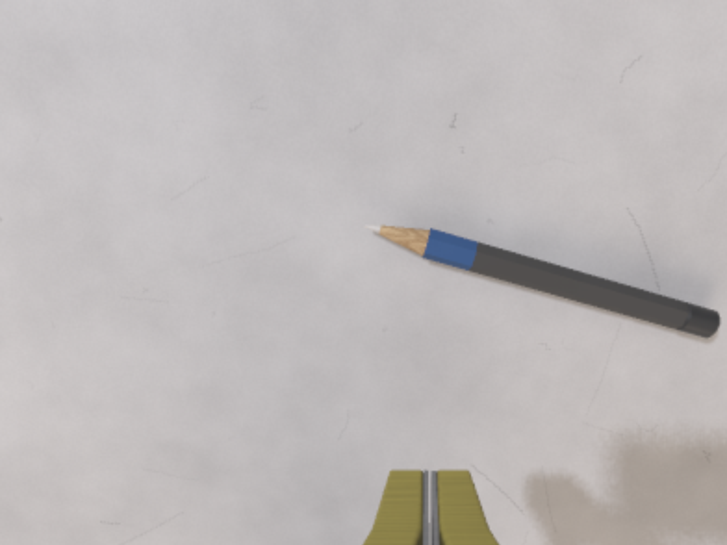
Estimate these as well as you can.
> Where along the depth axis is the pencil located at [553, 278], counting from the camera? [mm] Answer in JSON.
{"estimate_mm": 167}
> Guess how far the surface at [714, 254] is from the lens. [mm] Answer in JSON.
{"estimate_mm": 169}
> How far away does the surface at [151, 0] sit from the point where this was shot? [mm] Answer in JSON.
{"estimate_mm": 173}
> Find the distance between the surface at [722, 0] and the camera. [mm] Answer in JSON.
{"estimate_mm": 153}
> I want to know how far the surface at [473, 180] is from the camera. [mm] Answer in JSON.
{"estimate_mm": 173}
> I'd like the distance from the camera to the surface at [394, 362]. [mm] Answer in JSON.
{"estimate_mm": 190}
